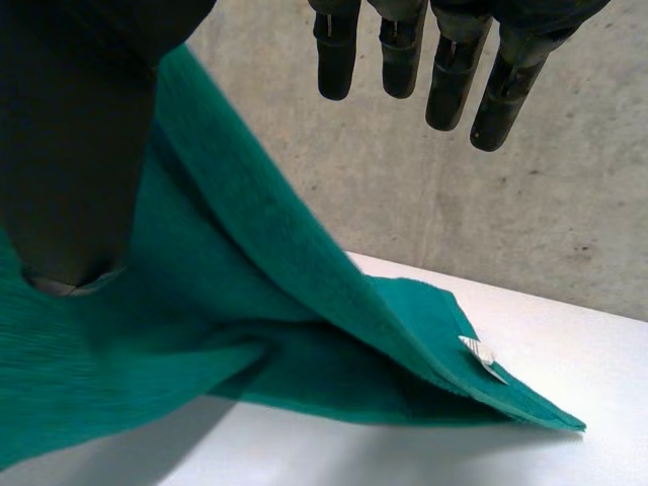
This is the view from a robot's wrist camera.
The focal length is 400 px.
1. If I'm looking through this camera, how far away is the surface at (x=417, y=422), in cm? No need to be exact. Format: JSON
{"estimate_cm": 27}
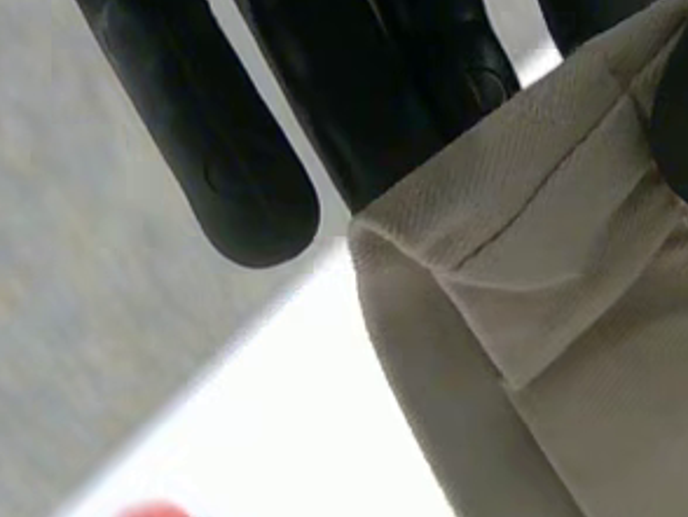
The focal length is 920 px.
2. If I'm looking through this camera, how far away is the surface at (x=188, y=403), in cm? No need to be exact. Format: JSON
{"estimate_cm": 70}
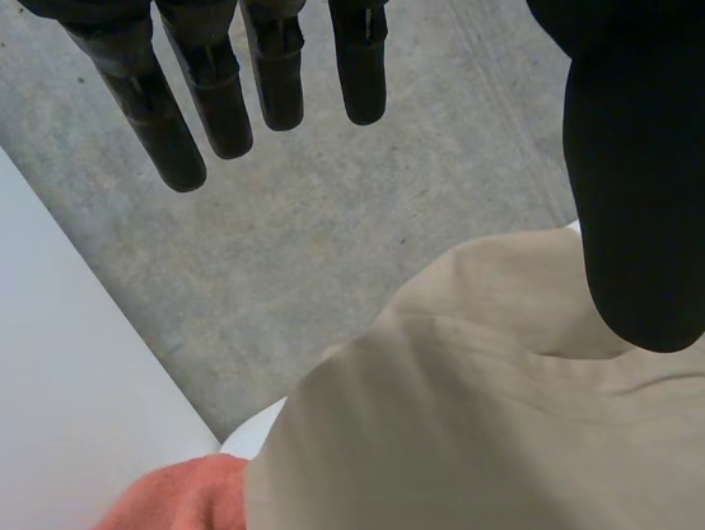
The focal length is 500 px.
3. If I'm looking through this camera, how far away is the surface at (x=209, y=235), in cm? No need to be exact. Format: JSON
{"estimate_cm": 65}
